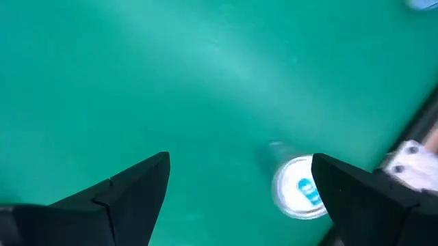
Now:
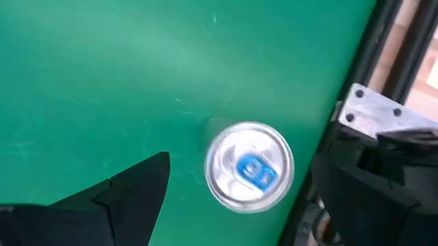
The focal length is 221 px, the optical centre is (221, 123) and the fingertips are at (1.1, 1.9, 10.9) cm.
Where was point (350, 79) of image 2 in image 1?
[406, 135]
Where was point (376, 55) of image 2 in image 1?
[436, 120]
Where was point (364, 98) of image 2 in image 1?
[417, 155]
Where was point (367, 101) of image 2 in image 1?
[420, 158]
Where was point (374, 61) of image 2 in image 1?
[435, 124]
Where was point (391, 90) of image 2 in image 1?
out of view
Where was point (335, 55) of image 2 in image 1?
[395, 111]
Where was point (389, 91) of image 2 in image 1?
out of view
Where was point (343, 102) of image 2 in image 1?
[394, 154]
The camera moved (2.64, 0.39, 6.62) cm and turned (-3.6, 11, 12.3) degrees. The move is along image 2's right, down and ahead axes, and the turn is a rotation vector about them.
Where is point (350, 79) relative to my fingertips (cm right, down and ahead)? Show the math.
Match in image 1: (406, 135)
Lens distortion: small
With the camera's turn undone = (406, 135) rotated by (3.6, -11, -12.3) degrees = (341, 90)
Parallax in y = 90 - 79 = 11 px
Pixels from centre = 90 - 123 = -33 px
Depth = (focal length * move down - pixels from centre * move ahead) / parallax = (221 * 0.39 - (-33) * 6.62) / 11 = (86.19 - (-218.46)) / 11 = 304.65 / 11 = 27.7 cm
Right of the camera = (x - centre x) * depth / focal length = (350 - 221) * 27.7 / 221 = 16.2 cm
Down from the camera = (y - centre y) * depth / focal length = (79 - 123) * 27.7 / 221 = -5.5 cm
Offset = (right, down, depth) - fingertips = (16.2, -5.5, 27.7) - (1.1, 1.9, 10.9) = (15.1, -7.4, 16.8) cm
Would the fingertips close on that exact spot? no
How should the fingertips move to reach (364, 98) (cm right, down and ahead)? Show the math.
Match in image 1: (417, 155)
Lens distortion: small, but the point shifts too little to triangulate reliably
Depth ≈ 26.0 cm
Right of the camera = (x - centre x) * depth / focal length = (364 - 221) * 26.0 / 221 = 16.8 cm
Down from the camera = (y - centre y) * depth / focal length = (98 - 123) * 26.0 / 221 = -2.9 cm
Offset = (right, down, depth) - fingertips = (16.8, -2.9, 26.0) - (1.1, 1.9, 10.9) = (15.7, -4.8, 15.1) cm
Would the fingertips close on that exact spot? no
